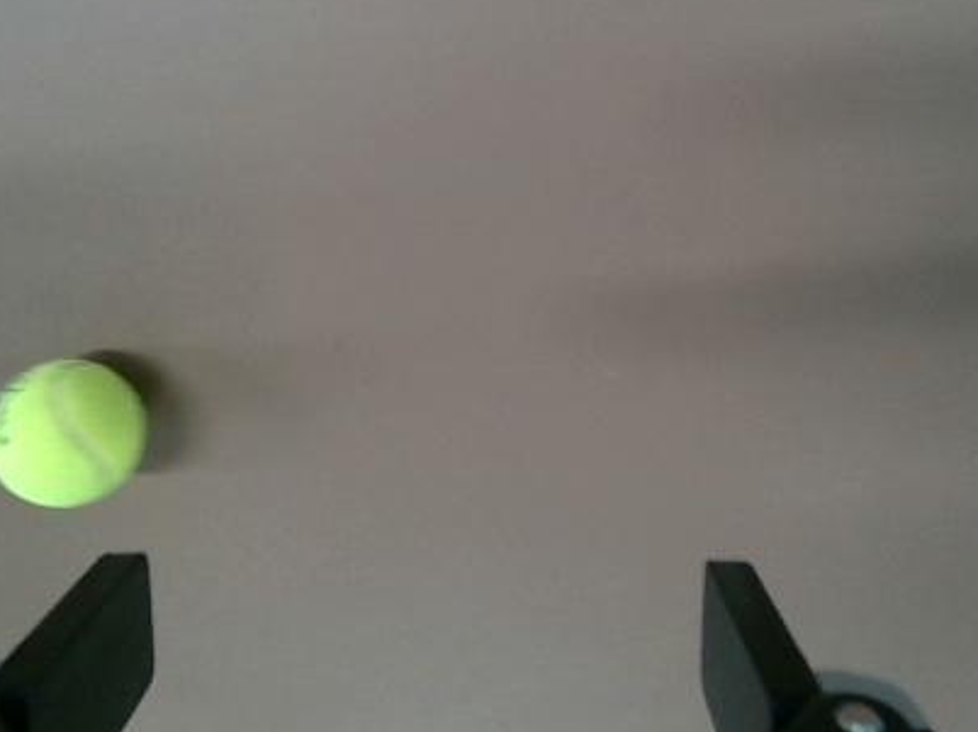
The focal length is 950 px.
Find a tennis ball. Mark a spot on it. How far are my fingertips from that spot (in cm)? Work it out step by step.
Where the fingertips would meet: pixel (435, 582), depth: about 16.4 cm
Tennis ball: pixel (66, 419), depth: about 38.7 cm
Ahead = object depth - fingertip depth = 38.7 - 16.4 = 22.3 cm
Right of the fingertips: about -16.7 cm
Down from the fingertips: about 1.5 cm
Total distance = sqrt(ahead^2 + right^2 + down^2) = sqrt(22.3^2 + (-16.7)^2 + 1.5^2) = 27.9 cm
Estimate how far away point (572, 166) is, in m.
0.39
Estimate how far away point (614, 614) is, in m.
0.45
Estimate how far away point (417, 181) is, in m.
0.40
